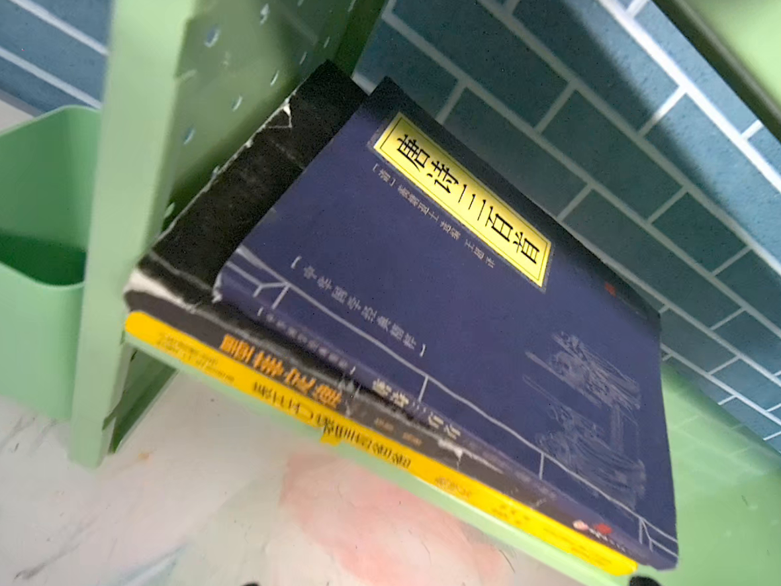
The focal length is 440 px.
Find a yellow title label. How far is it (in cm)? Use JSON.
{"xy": [406, 146], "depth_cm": 18.9}
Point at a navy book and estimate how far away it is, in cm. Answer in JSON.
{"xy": [406, 265], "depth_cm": 15.8}
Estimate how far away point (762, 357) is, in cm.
49.8
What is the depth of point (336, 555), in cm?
26.1
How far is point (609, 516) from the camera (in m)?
0.159
